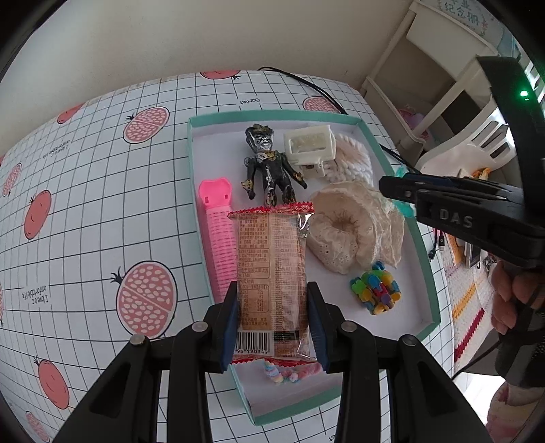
The image puts the spot at column 240, row 388 at a depth of 123 millimeters.
The distance of the spot at column 374, row 100 from the spot at column 193, row 332 is about 540 millimeters.
Of the spot at column 421, row 260 and the spot at column 193, row 332, the more remote from the camera is the spot at column 421, row 260.
A string stretched from the spot at column 240, row 388 to the spot at column 383, row 357 would measure 113 millimeters.
The spot at column 227, row 122 sits 205 millimeters from the camera.
The spot at column 396, row 131 is at a depth of 342 millimeters.
